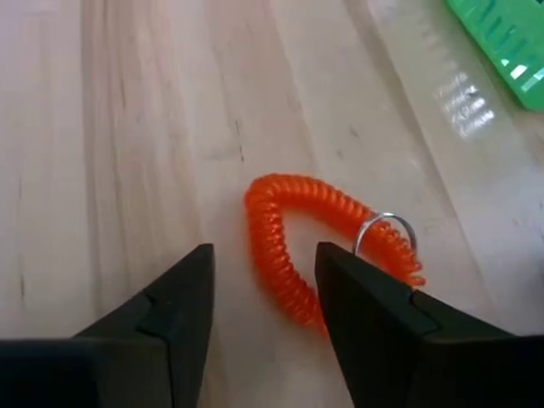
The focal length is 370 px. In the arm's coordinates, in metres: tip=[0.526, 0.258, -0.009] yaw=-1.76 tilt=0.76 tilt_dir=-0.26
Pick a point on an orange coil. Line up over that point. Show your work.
Orange coil: pixel (280, 192)
Spot straight below the gripper: (272, 264)
Offset right in the picture: about 0.002 m
Offset up in the picture: about 0.021 m
Picture right, in the arm's axes = (cos(yaw), sin(yaw)) = (cos(-1.76), sin(-1.76)) = (-0.188, -0.982)
Picture up, in the arm's axes = (-sin(yaw), cos(yaw)) = (0.982, -0.188)
Move = offset right * picture right + offset up * picture up = 0.002 * (-0.188, -0.982) + 0.021 * (0.982, -0.188) = (0.020, -0.006) m
Goal = tip + move = (0.526, 0.258) + (0.020, -0.006) = (0.546, 0.252) m
Length of the move = sqrt(0.020^2 + (-0.006)^2) = 0.021 m
Lined up already (within 0.02 m)? 0.021 >= 0.02, so no
